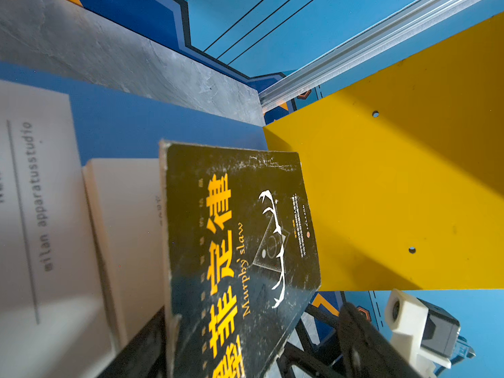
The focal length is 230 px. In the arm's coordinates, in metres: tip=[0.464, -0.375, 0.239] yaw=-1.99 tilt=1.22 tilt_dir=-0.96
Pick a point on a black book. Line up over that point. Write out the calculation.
Black book: pixel (243, 282)
Going straight down, the gripper lands at: (228, 318)
Gap right in the image ≈ 0.012 m
Gap up in the image ≈ 0.015 m
Image right, in the arm's axes = (cos(yaw), sin(yaw)) = (cos(-1.99), sin(-1.99)) = (-0.407, -0.913)
Image up, in the arm's axes = (-sin(yaw), cos(yaw)) = (0.913, -0.407)
Move = gap right * image right + gap up * image up = 0.012 * (-0.407, -0.913) + 0.015 * (0.913, -0.407) = (0.009, -0.017) m
New position = tip + move = (0.464, -0.375) + (0.009, -0.017) = (0.473, -0.392) m
Distance to move = sqrt(0.009^2 + (-0.017)^2) = 0.019 m
Lined up before moving (within 0.02 m)? 0.019 < 0.02, so yes
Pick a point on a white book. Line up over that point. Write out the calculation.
White book: pixel (121, 182)
Going straight down, the gripper lands at: (228, 318)
Gap right in the image ≈ -0.047 m
Gap up in the image ≈ 0.052 m
Image right, in the arm's axes = (cos(yaw), sin(yaw)) = (cos(-1.99), sin(-1.99)) = (-0.407, -0.913)
Image up, in the arm's axes = (-sin(yaw), cos(yaw)) = (0.913, -0.407)
Move = gap right * image right + gap up * image up = -0.047 * (-0.407, -0.913) + 0.052 * (0.913, -0.407) = (0.067, 0.022) m
New position = tip + move = (0.464, -0.375) + (0.067, 0.022) = (0.531, -0.353) m
Distance to move = sqrt(0.067^2 + 0.022^2) = 0.071 m
Lined up before moving (within 0.02 m)? 0.071 >= 0.02, so no
